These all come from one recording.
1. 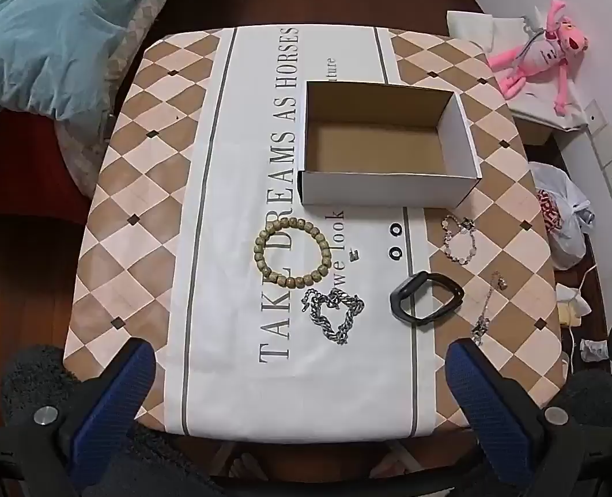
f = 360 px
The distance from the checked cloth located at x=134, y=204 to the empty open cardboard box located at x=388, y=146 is 31.1 cm.
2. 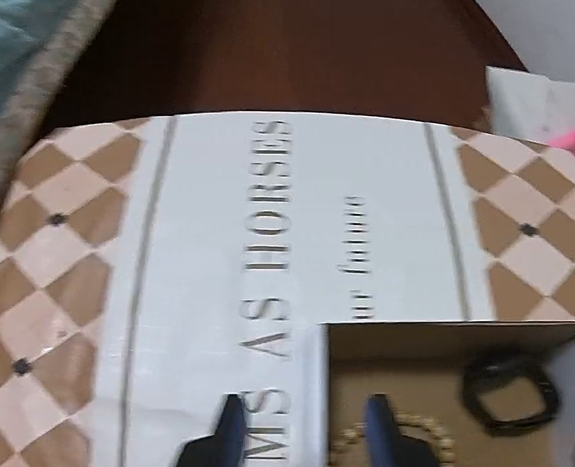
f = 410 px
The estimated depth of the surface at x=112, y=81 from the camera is 106.8 cm.
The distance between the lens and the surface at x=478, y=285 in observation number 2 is 27.1 cm.
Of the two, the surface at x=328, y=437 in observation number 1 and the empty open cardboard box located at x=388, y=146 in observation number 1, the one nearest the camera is the surface at x=328, y=437 in observation number 1.
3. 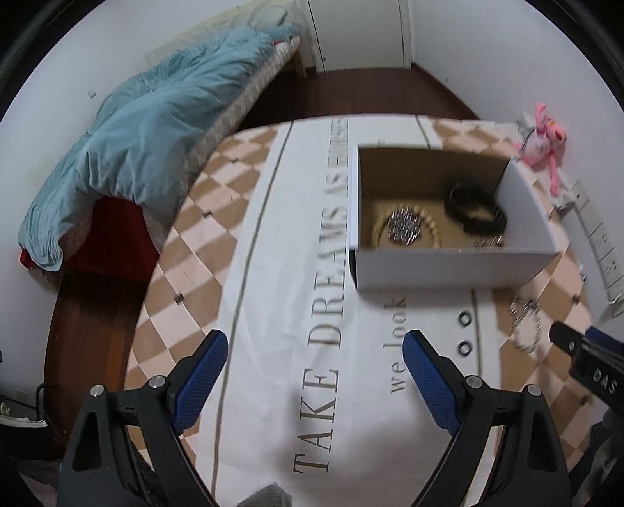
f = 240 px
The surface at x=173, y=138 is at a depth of 33.2 cm.
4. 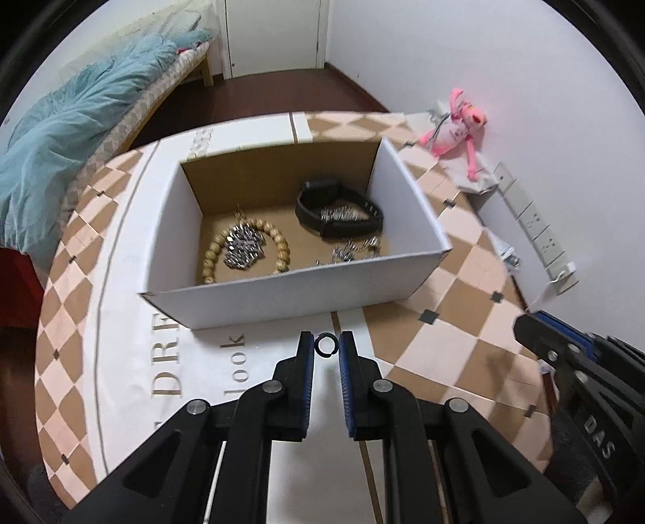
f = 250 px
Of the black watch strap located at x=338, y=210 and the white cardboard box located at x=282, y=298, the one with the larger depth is the black watch strap.
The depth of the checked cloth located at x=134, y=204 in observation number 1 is 38.2 cm.
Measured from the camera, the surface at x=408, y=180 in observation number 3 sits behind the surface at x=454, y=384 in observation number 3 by 16.5 cm.
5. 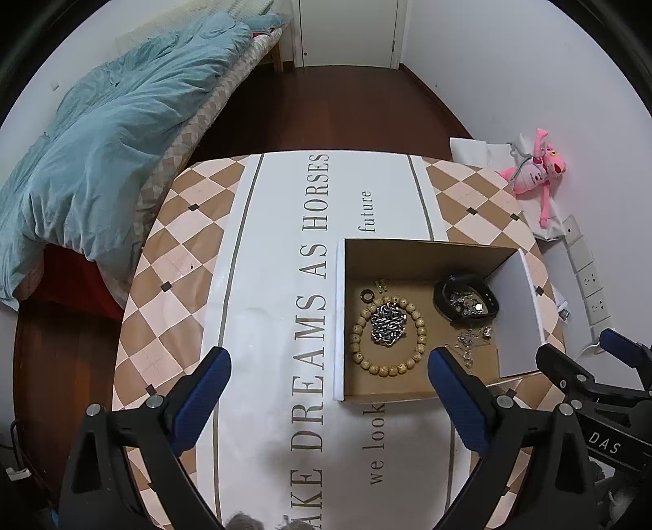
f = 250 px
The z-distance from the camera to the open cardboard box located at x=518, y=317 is 18.7 cm.
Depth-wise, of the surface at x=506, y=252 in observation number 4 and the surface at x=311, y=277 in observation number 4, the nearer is the surface at x=311, y=277 in observation number 4.
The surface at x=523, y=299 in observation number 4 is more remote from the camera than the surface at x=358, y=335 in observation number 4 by 43.9 cm.
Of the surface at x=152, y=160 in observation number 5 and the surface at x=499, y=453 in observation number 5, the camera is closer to the surface at x=499, y=453 in observation number 5.
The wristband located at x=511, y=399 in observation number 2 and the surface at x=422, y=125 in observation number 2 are 24.6 cm apart.
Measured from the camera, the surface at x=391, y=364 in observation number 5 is 21.5 cm away.
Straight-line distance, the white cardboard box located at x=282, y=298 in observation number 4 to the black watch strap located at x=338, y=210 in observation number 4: 12.1 cm.
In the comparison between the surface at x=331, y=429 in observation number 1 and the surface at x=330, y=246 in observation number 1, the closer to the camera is the surface at x=331, y=429 in observation number 1.
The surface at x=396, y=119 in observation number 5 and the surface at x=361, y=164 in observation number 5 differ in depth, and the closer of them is the surface at x=361, y=164 in observation number 5.
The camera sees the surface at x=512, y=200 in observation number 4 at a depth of 58.3 cm.
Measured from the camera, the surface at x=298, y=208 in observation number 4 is 20.2 cm away.
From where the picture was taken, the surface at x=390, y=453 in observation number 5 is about 18.0 cm away.
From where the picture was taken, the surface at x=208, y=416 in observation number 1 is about 30.8 cm away.
